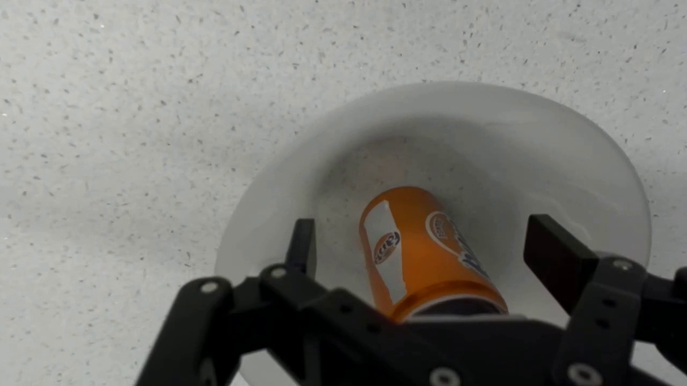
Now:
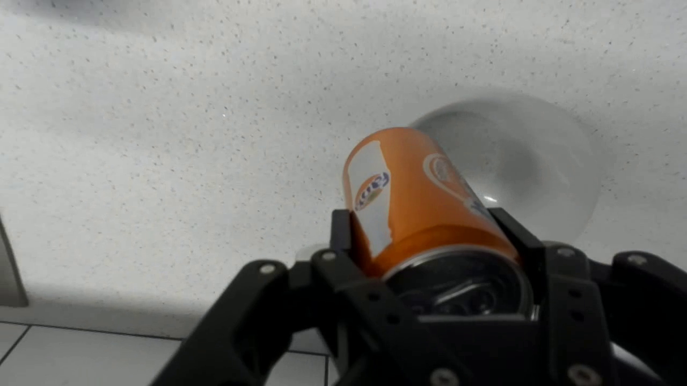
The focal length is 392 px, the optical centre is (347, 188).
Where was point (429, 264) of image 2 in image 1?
moved
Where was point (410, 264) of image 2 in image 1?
moved
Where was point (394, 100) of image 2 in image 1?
[307, 109]
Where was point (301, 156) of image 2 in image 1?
[152, 194]
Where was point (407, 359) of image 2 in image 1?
on the gripper
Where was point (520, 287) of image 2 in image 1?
moved
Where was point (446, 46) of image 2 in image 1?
[393, 25]
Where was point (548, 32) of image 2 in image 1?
[549, 19]
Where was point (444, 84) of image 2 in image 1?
[389, 89]
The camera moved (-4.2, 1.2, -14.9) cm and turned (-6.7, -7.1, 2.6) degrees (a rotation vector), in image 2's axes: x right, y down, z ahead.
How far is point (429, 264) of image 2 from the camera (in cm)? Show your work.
Same point in image 1: it moved, so can't triangulate
Estimated depth ≈ 12.4 cm
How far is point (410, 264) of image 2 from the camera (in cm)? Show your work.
Same point in image 1: it moved, so can't triangulate
Estimated depth ≈ 12.4 cm
